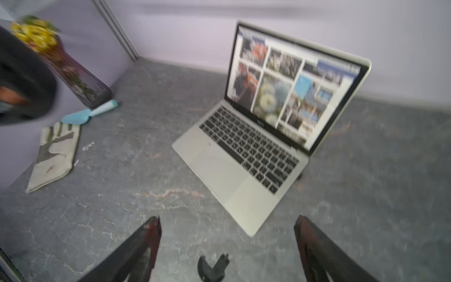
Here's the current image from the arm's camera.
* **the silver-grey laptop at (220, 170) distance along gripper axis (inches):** 10.1
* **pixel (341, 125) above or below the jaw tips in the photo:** above
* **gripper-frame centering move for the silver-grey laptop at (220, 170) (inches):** 0.7 to the left and 6.3 down
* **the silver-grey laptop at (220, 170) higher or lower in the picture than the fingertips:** higher
